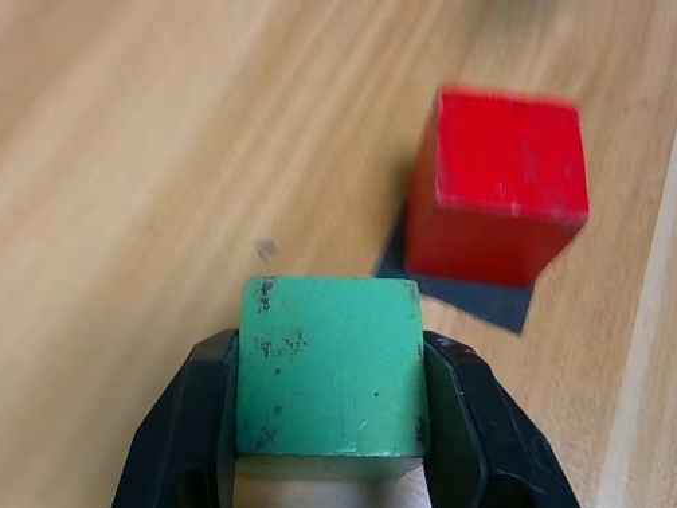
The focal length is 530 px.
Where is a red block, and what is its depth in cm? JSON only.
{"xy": [497, 191], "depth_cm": 13.4}
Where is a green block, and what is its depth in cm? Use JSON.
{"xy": [333, 389], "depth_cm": 10.9}
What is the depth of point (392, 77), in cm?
20.2
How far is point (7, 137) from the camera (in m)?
0.192
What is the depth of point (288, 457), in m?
0.106
